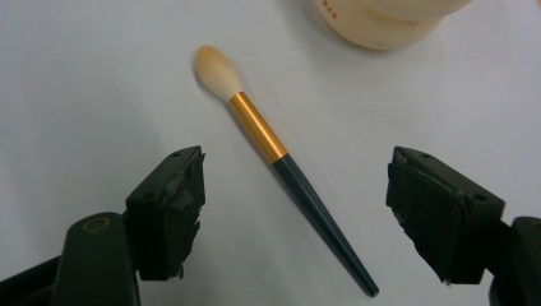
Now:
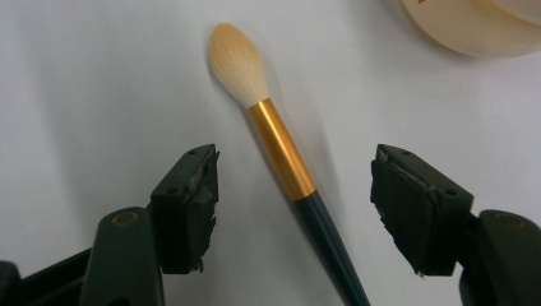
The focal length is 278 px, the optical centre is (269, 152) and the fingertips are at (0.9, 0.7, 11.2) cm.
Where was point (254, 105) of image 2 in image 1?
[233, 97]
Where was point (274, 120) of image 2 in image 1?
[250, 106]
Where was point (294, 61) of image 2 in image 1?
[258, 67]
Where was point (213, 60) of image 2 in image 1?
[199, 69]
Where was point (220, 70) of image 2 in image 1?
[204, 75]
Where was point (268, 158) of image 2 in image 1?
[250, 137]
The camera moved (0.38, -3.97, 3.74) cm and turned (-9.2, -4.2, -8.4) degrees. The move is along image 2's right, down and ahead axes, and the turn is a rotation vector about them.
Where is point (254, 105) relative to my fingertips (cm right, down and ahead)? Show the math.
Same point in image 1: (233, 97)
Lens distortion: small
With the camera's turn undone = (233, 97) rotated by (9.2, 4.2, 8.4) degrees = (264, 46)
Disparity in y = 46 − 105 = -59 px
Pixels from centre = 46 − 152 = -106 px
Depth = (focal length × move down − pixels from centre × move ahead) / disparity = (278 × (-3.97) − (-106) × 3.74) / (-59) = (-1103.66 − (-396.44)) / (-59) = -707.22 / (-59) = 12.0 cm
Right of the camera = (x − centre x) × depth / focal length = (254 − 269) × 12.0 / 278 = -0.6 cm
Down from the camera = (y − centre y) × depth / focal length = (105 − 152) × 12.0 / 278 = -2.0 cm
From the fingertips = (right, down, depth) − fingertips = (-0.6, -2.0, 12.0) − (0.9, 0.7, 11.2) = (-1.5, -2.7, 0.8) cm
If I closed now, would that point be between the fingertips? no
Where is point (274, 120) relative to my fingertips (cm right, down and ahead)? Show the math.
Same point in image 1: (250, 106)
Lens distortion: small
With the camera's turn undone = (250, 106) rotated by (9.2, 4.2, 8.4) degrees = (281, 58)
Disparity in y = 58 − 120 = -62 px
Pixels from centre = 58 − 152 = -94 px
Depth = (focal length × move down − pixels from centre × move ahead) / disparity = (278 × (-3.97) − (-94) × 3.74) / (-62) = (-1103.66 − (-351.56)) / (-62) = -752.1 / (-62) = 12.1 cm
Right of the camera = (x − centre x) × depth / focal length = (274 − 269) × 12.1 / 278 = 0.2 cm
Down from the camera = (y − centre y) × depth / focal length = (120 − 152) × 12.1 / 278 = -1.4 cm
From the fingertips = (right, down, depth) − fingertips = (0.2, -1.4, 12.1) − (0.9, 0.7, 11.2) = (-0.7, -2.1, 0.9) cm
If I closed now, would that point be between the fingertips? maybe
